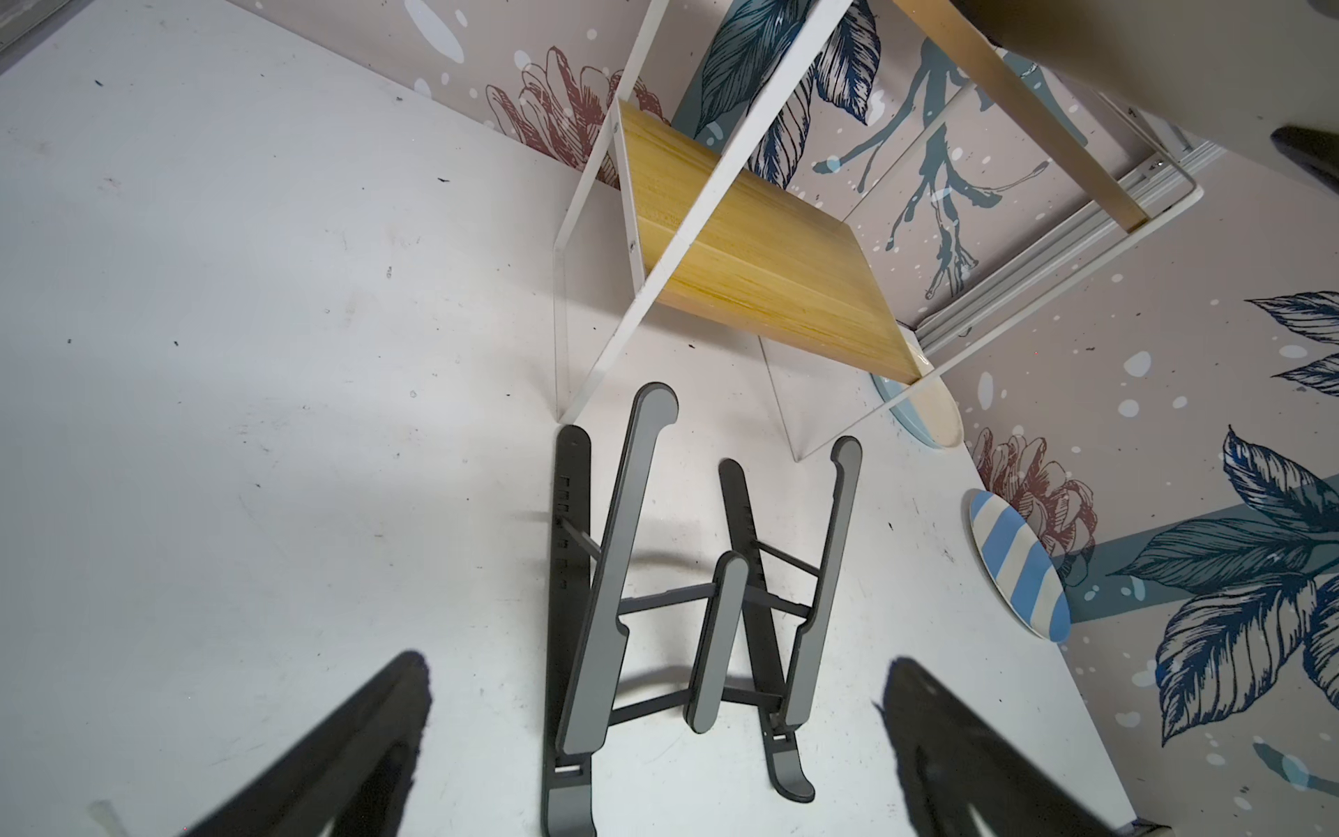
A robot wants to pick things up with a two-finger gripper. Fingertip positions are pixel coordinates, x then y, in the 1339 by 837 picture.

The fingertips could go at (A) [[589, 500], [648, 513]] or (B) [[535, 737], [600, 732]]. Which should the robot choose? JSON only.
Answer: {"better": "A", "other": "off_balance"}

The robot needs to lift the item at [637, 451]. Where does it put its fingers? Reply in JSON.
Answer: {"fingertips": [[573, 565], [635, 571]]}

